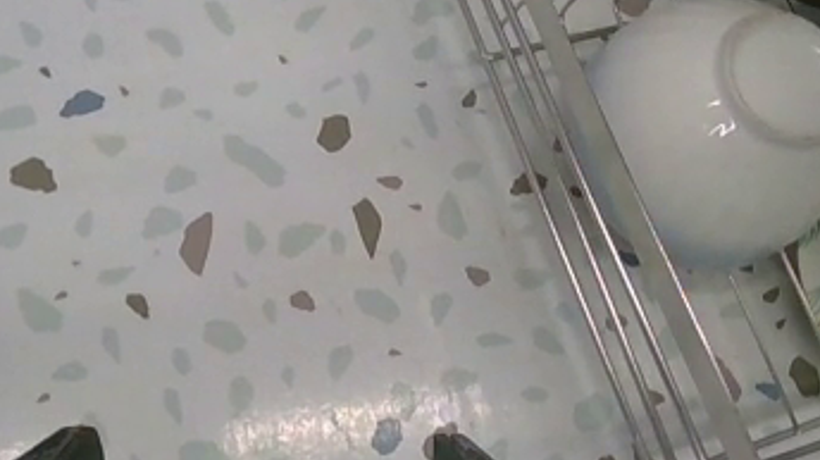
> Does a forward translation of 28 centimetres carry the gripper's fingertips past the point level with the white bowl at pixel (721, 91)?
yes
> The gripper should back off from the white bowl at pixel (721, 91); which way should it move sideways?
left
